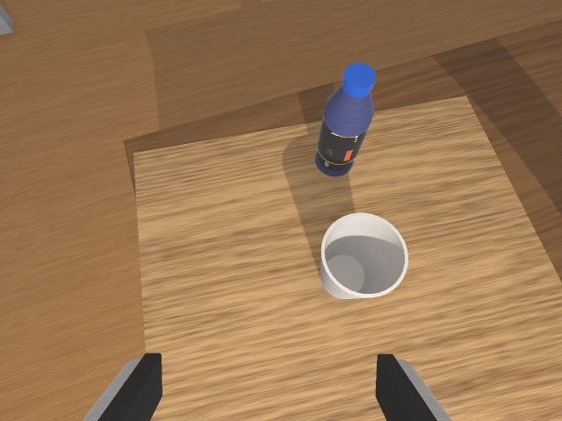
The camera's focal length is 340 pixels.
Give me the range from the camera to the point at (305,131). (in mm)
Approx. 477 mm

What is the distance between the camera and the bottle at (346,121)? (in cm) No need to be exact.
Approx. 35 cm

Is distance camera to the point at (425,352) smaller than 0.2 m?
No

